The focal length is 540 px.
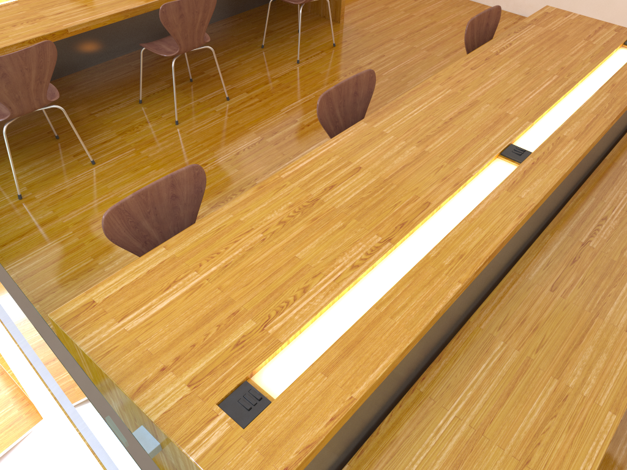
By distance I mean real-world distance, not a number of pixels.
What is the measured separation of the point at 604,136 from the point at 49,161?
2.75m

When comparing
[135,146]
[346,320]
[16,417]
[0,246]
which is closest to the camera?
[346,320]

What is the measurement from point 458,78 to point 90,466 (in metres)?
2.23

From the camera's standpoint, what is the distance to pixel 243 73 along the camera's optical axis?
12.3 ft

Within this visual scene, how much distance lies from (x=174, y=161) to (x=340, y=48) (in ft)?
5.95

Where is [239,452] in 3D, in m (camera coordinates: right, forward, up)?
(-0.16, 1.17, -0.47)

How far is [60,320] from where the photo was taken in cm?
141

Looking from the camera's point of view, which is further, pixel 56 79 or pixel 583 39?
pixel 56 79

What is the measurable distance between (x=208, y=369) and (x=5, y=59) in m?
1.82

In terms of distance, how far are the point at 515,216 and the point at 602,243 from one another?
63 centimetres

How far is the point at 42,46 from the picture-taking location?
2423 millimetres

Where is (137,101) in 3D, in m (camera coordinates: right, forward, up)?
(-1.11, 3.43, 0.85)

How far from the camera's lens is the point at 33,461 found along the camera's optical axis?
36.2ft

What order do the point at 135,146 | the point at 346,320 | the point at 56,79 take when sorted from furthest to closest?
the point at 56,79 > the point at 135,146 > the point at 346,320

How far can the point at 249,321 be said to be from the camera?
56.2 inches

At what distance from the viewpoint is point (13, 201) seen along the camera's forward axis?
8.78 ft

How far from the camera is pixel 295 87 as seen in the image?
3.63 meters

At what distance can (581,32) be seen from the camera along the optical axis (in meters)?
2.94

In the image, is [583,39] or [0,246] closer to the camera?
[0,246]

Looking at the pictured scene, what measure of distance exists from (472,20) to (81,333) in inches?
94.8

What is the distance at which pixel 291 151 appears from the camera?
308 centimetres

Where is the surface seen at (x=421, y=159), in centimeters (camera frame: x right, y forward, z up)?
(40, 200, 28)

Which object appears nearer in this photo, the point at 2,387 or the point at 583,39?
the point at 583,39
